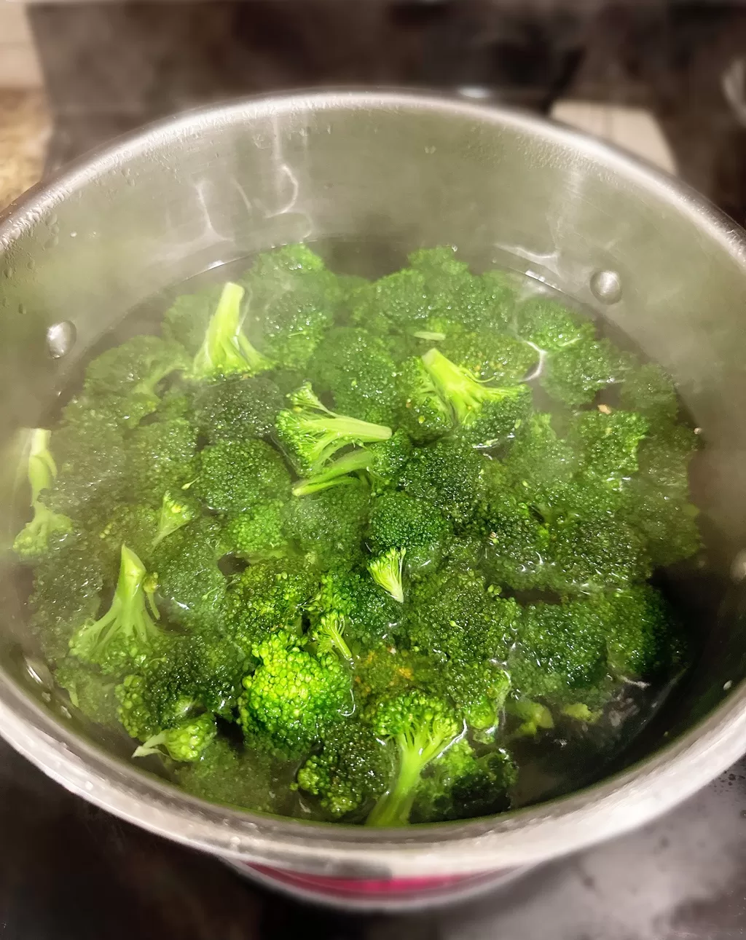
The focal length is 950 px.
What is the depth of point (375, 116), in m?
0.443
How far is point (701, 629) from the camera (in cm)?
38.2
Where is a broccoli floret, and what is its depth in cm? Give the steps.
Location: (412, 745)
Edges: (387, 826), (425, 693)
Size in the image = √((425 − 387)² + (826 − 693)²) = 138 px
Physical size ≈ 5.0 cm
Depth = focal length × physical size ÷ size in the image = 950 × 5.0 ÷ 138 = 34.4 cm
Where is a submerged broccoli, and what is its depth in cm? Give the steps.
Location: (42, 514)
Edges: (37, 558), (42, 428)
Size in the image = √((42 − 37)² + (558 − 428)²) = 130 px
Physical size ≈ 5.4 cm
Depth = focal length × physical size ÷ size in the image = 950 × 5.4 ÷ 130 = 39.5 cm
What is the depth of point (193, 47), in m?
0.579
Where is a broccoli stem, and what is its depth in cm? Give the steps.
Location: (228, 341)
Edges: (226, 374), (229, 281)
Size in the image = √((229 − 226)² + (374 − 281)²) = 93 px
Physical size ≈ 4.3 cm
Depth = focal length × physical size ÷ size in the image = 950 × 4.3 ÷ 93 = 43.9 cm
